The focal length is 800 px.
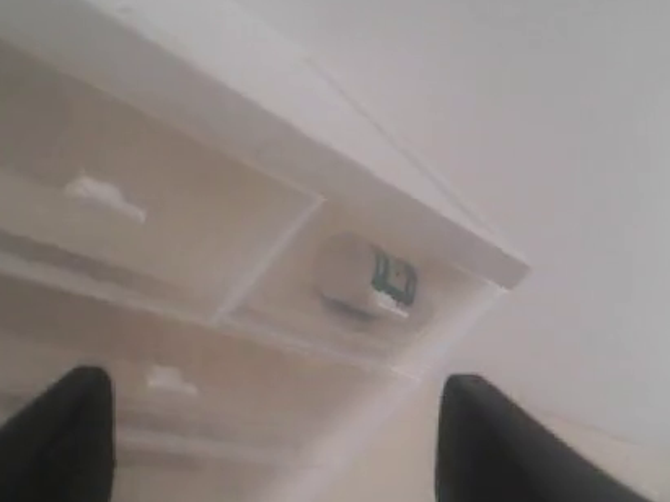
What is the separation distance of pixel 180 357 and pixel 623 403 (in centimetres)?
112.5

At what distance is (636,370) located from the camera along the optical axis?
128.1 cm

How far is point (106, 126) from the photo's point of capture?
265 mm

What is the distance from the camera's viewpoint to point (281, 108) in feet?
1.018

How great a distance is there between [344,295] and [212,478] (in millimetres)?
129

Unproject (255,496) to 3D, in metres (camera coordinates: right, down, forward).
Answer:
(-0.047, 0.144, 0.471)

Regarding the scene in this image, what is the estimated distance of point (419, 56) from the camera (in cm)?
63.9

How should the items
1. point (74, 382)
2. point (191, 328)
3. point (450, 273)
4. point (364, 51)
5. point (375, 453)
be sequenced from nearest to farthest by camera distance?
point (74, 382) < point (191, 328) < point (450, 273) < point (364, 51) < point (375, 453)

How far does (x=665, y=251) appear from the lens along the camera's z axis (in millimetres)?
1088

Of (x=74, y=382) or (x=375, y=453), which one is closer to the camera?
(x=74, y=382)

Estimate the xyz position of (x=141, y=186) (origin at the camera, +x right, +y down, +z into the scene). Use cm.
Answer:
(-7.1, -2.4, 29.1)

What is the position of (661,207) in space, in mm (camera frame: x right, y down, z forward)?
(397, -53, 1012)

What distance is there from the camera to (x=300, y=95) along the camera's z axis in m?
0.421

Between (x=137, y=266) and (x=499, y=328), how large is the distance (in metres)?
0.749

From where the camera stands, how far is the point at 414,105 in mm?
667

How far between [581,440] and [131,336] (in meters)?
1.083

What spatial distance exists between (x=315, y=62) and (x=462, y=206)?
0.654ft

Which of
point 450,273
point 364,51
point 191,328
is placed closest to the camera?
point 191,328

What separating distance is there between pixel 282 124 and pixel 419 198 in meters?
0.108

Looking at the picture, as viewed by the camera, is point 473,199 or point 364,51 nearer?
point 364,51

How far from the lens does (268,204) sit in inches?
12.61

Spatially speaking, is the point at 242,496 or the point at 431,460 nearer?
the point at 242,496

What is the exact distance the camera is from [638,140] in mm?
896
